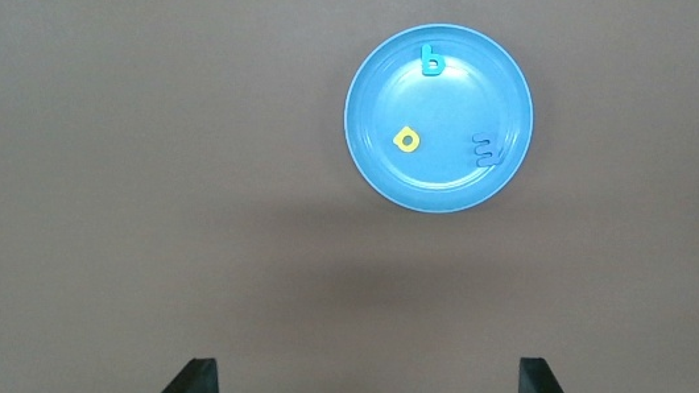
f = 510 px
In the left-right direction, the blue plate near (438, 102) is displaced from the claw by 0.048 metres to the right.
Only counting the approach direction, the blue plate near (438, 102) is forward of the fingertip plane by 0.394 metres.
